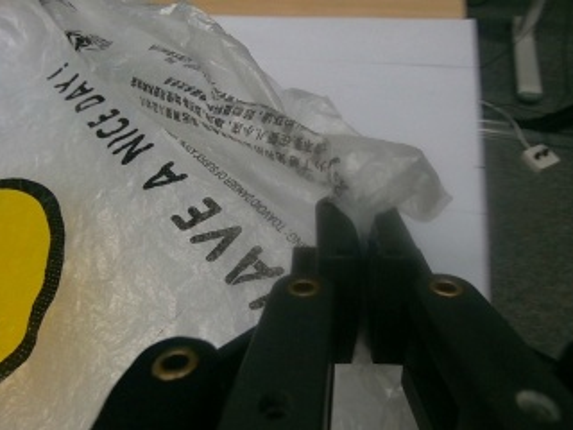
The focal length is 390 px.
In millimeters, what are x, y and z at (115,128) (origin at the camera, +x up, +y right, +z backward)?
(41, -80, -191)

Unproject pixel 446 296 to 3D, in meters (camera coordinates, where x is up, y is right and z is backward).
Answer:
(-0.015, 0.029, -0.067)

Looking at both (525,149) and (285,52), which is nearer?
(285,52)

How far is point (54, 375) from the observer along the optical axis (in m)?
0.135

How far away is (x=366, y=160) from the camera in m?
0.122

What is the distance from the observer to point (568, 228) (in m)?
0.929

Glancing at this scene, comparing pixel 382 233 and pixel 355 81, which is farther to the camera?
pixel 355 81

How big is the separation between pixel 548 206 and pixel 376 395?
110.7cm

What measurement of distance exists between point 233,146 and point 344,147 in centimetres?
5.3

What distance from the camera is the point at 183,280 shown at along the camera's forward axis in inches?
5.21

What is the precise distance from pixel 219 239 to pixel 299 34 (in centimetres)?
15.8

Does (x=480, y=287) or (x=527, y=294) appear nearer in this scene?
(x=480, y=287)

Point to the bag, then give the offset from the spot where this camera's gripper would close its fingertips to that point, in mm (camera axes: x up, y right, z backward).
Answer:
(120, 180), offset (22, -90, -64)

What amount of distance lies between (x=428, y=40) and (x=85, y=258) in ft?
0.693

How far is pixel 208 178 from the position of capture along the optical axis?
163mm

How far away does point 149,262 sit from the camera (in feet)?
0.464

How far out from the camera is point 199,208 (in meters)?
0.154

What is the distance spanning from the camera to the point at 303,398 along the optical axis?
0.050 metres
